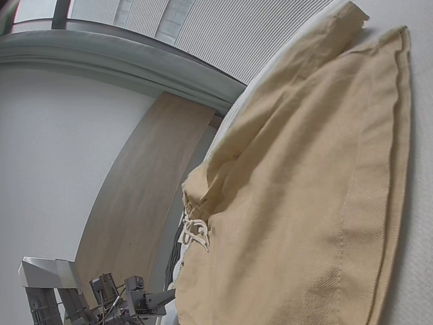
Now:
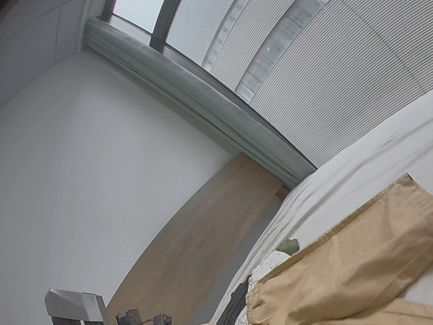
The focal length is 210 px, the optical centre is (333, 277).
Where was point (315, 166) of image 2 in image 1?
[245, 84]
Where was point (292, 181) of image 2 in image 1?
[224, 106]
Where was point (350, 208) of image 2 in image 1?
hidden
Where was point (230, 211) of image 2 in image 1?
[164, 153]
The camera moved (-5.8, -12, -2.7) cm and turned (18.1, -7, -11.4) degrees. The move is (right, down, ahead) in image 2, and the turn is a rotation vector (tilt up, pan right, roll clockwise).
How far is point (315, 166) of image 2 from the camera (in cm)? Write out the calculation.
Same point in image 1: (245, 84)
Lens distortion: too large to triangulate
Estimated depth ~ 135.7 cm
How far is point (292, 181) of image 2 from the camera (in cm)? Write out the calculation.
Same point in image 1: (224, 106)
Lens distortion: too large to triangulate
Estimated depth ~ 140.7 cm
